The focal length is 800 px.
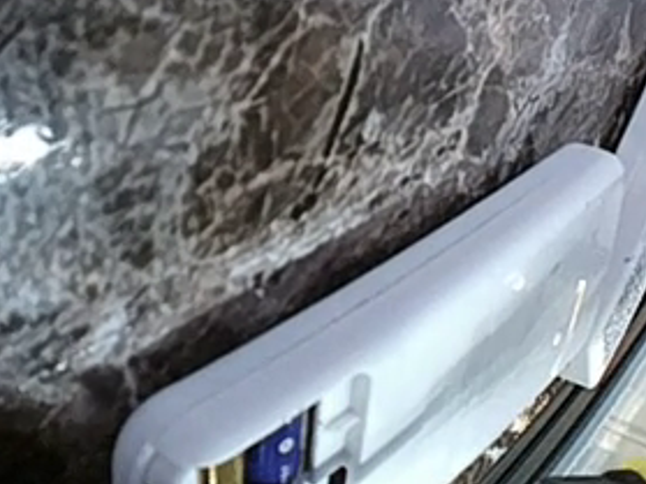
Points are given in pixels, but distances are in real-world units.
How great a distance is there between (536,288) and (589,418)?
0.704 feet

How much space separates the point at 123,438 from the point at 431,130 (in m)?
0.07

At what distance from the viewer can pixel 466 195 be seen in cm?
15.3

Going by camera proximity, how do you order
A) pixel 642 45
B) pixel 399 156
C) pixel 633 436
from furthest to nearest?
pixel 633 436 → pixel 642 45 → pixel 399 156

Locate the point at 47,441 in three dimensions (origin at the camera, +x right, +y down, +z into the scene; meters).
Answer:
(-0.032, 0.025, 0.089)

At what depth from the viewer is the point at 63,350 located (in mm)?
86

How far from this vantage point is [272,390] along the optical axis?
3.96 inches

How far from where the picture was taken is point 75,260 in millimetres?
83

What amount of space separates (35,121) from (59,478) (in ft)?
0.15

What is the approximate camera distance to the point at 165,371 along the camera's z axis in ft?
0.33

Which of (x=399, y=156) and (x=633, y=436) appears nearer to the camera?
(x=399, y=156)

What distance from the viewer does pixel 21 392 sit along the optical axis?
83 millimetres

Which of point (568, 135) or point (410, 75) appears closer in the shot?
point (410, 75)

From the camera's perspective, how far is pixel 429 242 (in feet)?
0.43

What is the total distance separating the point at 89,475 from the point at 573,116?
144mm

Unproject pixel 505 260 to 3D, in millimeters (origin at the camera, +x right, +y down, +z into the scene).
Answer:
(31, 4, 134)

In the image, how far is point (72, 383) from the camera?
8.9 cm

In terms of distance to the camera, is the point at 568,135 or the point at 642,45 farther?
the point at 642,45

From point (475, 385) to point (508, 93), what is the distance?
0.06 meters

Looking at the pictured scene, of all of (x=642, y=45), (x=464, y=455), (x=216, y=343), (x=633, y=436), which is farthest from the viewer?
(x=633, y=436)

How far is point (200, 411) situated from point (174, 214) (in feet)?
0.08

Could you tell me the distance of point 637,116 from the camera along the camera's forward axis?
8.85 inches

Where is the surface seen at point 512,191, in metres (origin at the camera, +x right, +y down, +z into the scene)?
(0.037, -0.009, 0.151)
